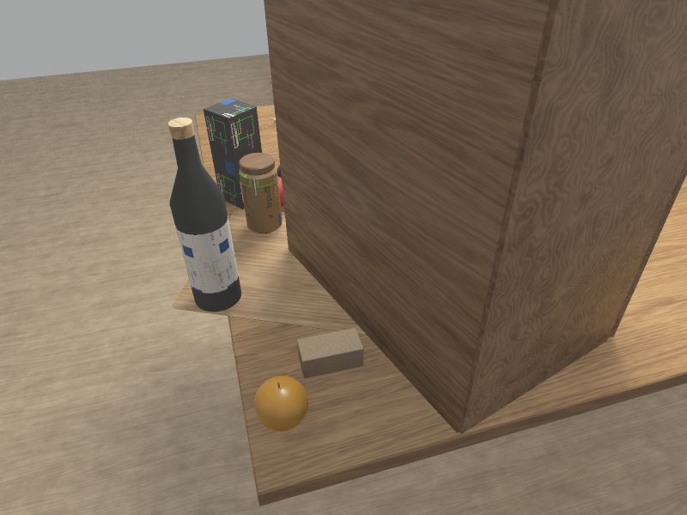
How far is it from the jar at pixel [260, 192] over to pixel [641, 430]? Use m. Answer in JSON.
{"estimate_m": 1.535}
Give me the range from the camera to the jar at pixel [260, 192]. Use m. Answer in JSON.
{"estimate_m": 0.921}
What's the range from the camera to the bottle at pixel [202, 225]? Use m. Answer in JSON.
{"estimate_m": 0.715}
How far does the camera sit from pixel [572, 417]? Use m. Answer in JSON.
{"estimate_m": 1.739}
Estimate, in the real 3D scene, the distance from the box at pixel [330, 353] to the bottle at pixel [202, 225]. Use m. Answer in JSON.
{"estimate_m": 0.251}
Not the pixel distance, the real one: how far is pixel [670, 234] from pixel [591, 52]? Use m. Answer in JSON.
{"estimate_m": 0.733}
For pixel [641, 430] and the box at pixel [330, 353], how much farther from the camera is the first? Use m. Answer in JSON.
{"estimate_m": 1.000}
